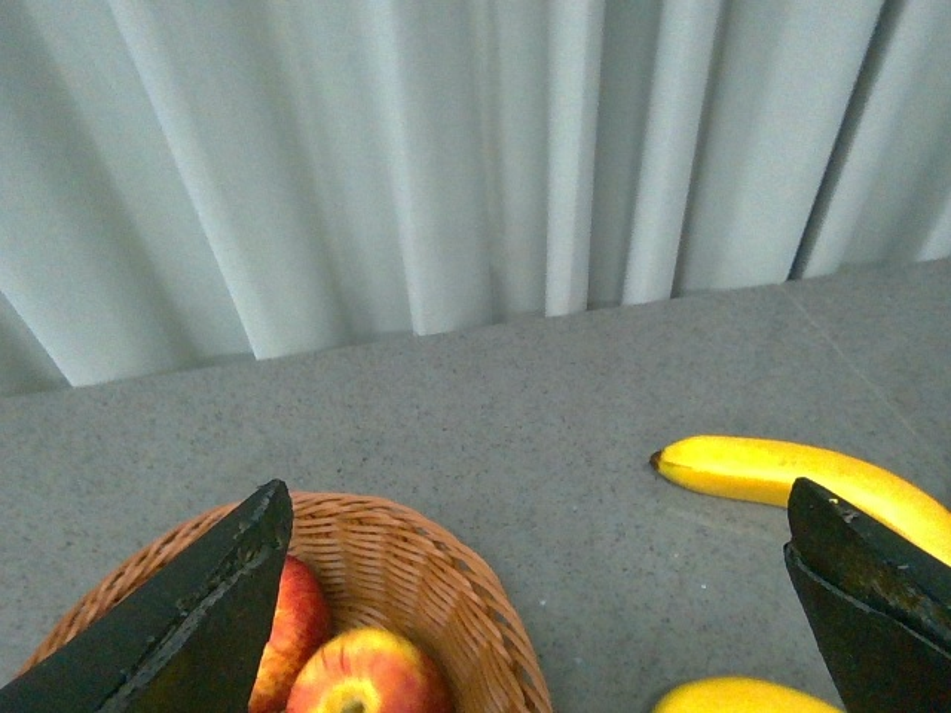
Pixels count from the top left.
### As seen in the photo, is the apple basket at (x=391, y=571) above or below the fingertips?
Below.

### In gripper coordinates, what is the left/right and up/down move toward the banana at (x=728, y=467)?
Right by 15.0 centimetres / down by 16.9 centimetres.

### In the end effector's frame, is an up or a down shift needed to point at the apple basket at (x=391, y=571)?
Down.

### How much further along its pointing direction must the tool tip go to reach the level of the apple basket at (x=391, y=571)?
13.7 centimetres.

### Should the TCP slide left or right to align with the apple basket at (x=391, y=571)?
Left.

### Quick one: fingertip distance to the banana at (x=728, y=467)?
30.8 centimetres.

